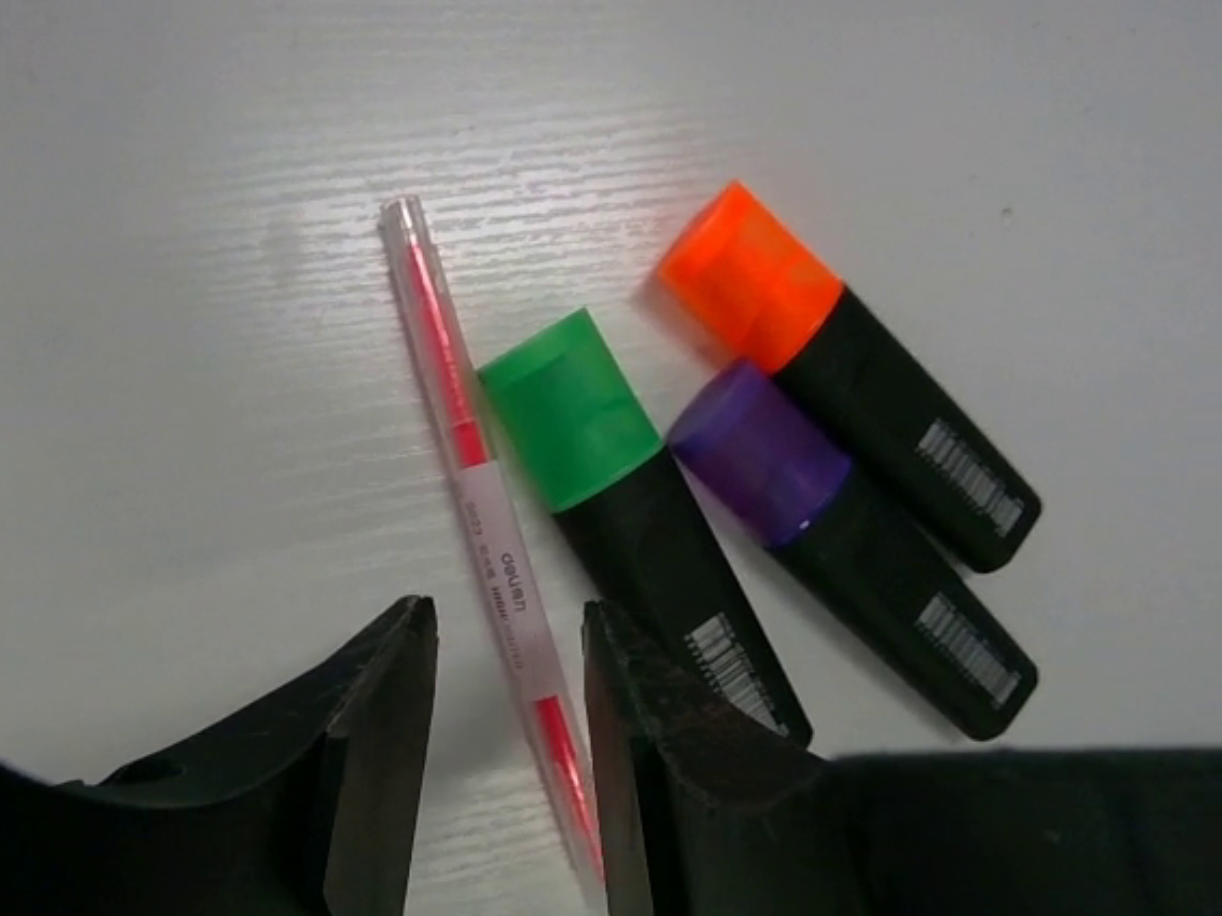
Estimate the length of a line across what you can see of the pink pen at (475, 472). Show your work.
True size ≈ 14.7 cm
Opposite edges: (394, 200), (598, 886)
Size in the image = √((598 - 394)² + (886 - 200)²) = 716 px
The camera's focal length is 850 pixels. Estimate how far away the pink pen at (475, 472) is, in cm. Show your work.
Depth = focal length × true size / size in the image = 850 × 14.7 / 716 = 17.5 cm
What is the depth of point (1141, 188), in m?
0.211
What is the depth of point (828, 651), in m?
0.191
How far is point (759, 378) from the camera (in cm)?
17.2
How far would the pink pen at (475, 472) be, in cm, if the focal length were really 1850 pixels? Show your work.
Depth = focal length × true size / size in the image = 1850 × 14.7 / 716 = 38.0 cm
